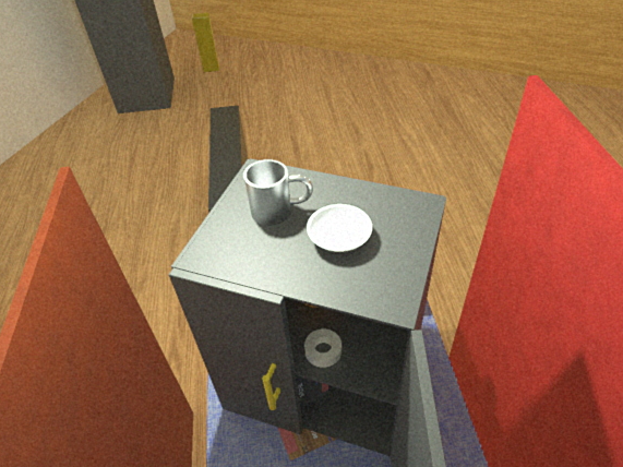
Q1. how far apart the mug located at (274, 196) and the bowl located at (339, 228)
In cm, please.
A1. 11 cm

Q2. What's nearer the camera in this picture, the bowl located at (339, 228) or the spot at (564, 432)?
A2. the bowl located at (339, 228)

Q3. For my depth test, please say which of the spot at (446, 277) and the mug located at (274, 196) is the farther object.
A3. the spot at (446, 277)

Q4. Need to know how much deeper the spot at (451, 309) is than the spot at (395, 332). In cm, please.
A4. 137 cm

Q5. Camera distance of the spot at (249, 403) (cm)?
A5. 96 cm

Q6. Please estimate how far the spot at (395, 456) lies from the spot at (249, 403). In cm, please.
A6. 29 cm

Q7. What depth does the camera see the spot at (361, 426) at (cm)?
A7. 99 cm

